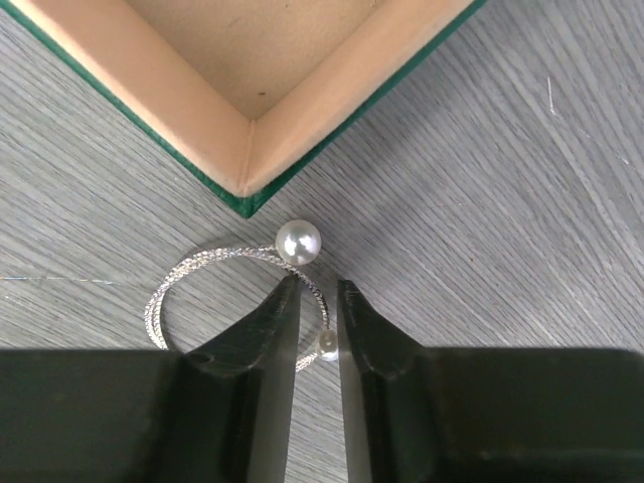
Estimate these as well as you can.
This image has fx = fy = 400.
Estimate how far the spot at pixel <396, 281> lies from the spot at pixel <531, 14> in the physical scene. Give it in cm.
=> About 9.9 cm, straight-line.
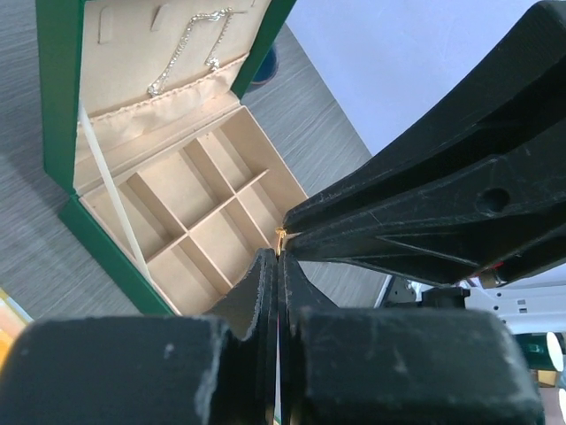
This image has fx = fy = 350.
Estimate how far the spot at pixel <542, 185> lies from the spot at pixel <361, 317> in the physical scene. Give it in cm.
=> About 9.6 cm, straight-line.
